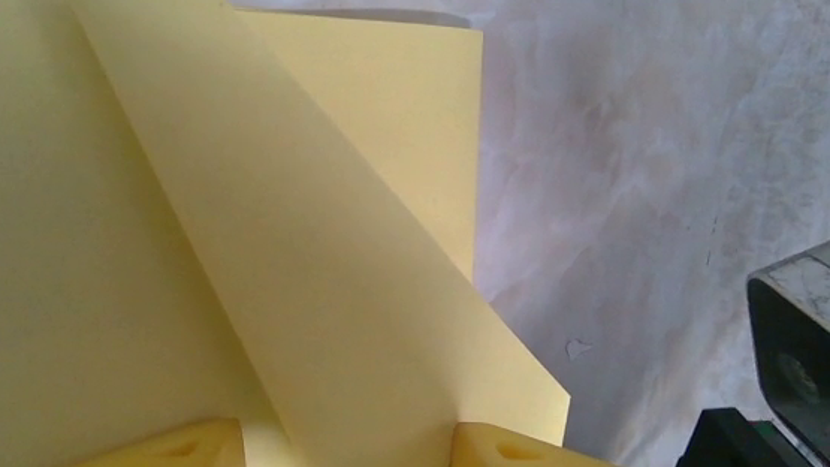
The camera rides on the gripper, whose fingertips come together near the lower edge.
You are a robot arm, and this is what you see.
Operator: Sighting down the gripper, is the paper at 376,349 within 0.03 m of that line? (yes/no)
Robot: Yes
